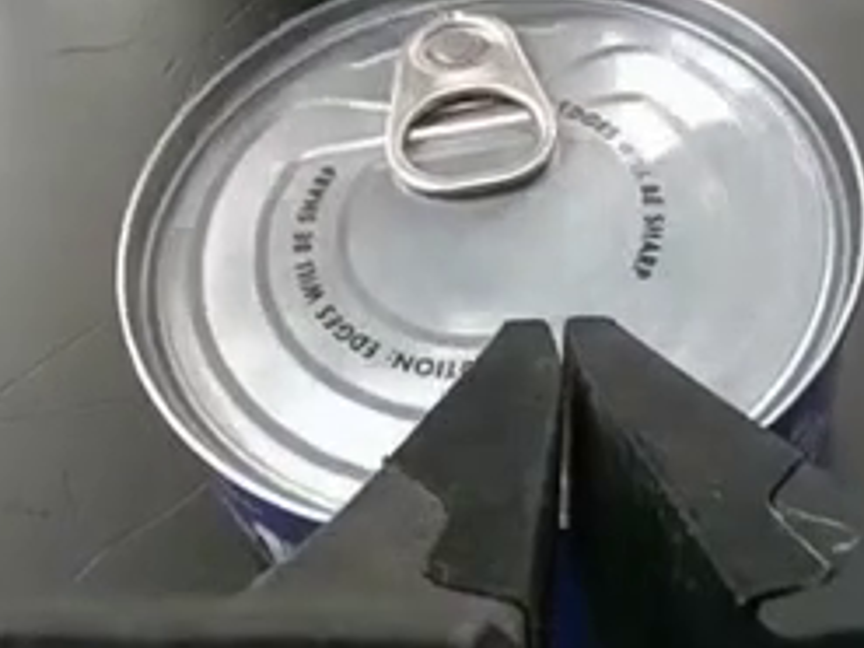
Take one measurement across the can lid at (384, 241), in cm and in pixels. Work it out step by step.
True span ≈ 8.6 cm
Edges: (121, 297), (850, 143)
Span in the image = √((850 − 121)² + (297 − 143)²) = 745 px
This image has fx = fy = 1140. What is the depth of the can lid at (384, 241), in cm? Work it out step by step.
Distance from the camera = focal length × true span / span in the image = 1140 × 8.6 / 745 = 13.2 cm
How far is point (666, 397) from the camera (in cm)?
8.6
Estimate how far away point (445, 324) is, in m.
0.123
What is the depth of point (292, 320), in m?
0.127
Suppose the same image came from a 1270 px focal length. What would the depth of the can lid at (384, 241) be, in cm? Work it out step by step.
Distance from the camera = focal length × true span / span in the image = 1270 × 8.6 / 745 = 14.7 cm
